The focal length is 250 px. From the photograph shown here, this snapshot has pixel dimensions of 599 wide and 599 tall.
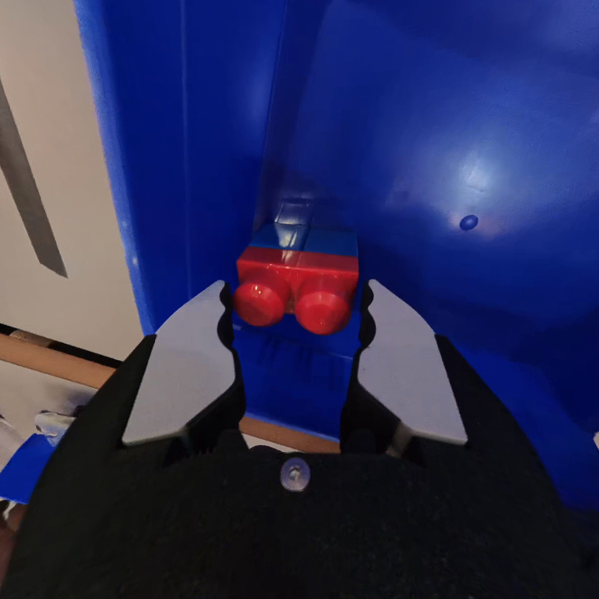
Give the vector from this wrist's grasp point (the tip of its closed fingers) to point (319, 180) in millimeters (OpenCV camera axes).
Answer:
(13, -63, 10)

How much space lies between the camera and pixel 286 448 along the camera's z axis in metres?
0.338

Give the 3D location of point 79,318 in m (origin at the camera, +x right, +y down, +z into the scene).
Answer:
(-0.245, 0.021, 0.280)

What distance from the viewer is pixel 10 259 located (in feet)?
0.788

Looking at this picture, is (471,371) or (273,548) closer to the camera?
(273,548)

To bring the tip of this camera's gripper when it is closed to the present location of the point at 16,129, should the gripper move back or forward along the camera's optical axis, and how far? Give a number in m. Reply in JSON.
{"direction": "forward", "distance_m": 0.022}

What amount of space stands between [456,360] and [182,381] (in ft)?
0.272

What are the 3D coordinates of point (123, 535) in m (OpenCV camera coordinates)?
(-0.029, 0.039, 0.041)

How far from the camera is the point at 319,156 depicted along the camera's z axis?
0.146 meters

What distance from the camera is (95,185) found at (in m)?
0.181

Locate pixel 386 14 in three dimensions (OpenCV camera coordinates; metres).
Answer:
(0.038, -0.124, 0.109)

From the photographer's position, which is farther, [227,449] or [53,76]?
[53,76]

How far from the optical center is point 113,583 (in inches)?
1.46

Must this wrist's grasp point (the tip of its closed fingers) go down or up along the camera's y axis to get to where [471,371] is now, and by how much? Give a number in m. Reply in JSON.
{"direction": "down", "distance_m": 0.031}

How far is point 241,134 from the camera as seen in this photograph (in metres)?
0.116

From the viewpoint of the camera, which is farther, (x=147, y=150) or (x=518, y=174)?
(x=518, y=174)

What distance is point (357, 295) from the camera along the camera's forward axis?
193 millimetres

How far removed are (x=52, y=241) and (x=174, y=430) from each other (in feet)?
0.843

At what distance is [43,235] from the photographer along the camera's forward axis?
21.7cm

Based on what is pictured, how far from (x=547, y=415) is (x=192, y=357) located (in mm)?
251

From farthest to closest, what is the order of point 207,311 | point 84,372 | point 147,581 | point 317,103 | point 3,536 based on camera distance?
point 3,536 → point 84,372 → point 317,103 → point 207,311 → point 147,581

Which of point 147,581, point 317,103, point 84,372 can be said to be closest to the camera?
point 147,581

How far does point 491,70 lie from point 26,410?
2.187 feet

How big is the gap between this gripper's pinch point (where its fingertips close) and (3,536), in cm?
85.6

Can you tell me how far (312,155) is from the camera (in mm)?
146

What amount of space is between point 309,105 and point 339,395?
0.163 m

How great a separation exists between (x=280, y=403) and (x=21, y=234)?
0.270 metres
